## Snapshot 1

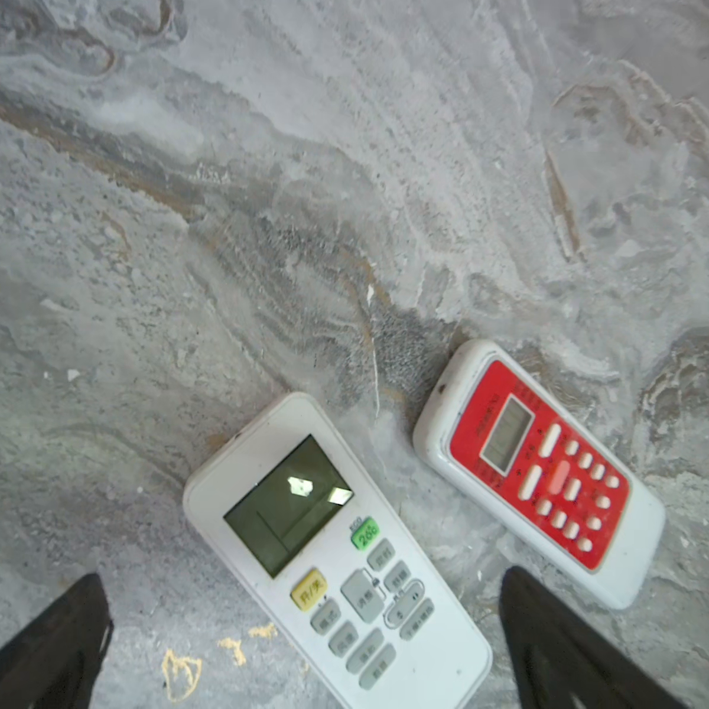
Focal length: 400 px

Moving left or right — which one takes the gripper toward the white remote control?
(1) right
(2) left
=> (1)
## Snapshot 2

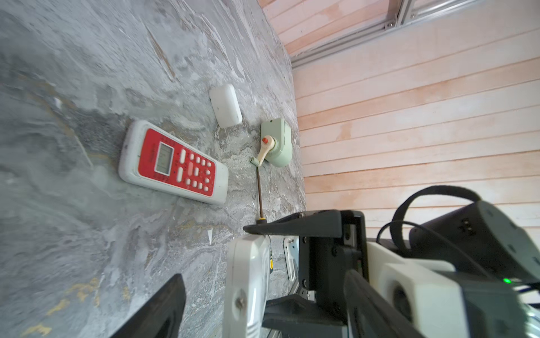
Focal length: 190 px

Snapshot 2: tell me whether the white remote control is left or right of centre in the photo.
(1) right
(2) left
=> (2)
